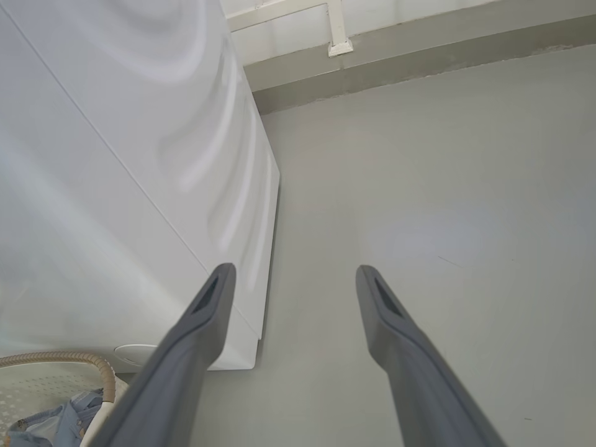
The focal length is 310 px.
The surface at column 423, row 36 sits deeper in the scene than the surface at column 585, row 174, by 0.267 m.
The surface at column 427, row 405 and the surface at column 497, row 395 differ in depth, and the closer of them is the surface at column 427, row 405.
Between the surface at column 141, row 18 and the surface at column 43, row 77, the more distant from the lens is the surface at column 141, row 18.
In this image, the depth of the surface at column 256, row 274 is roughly 0.384 m.
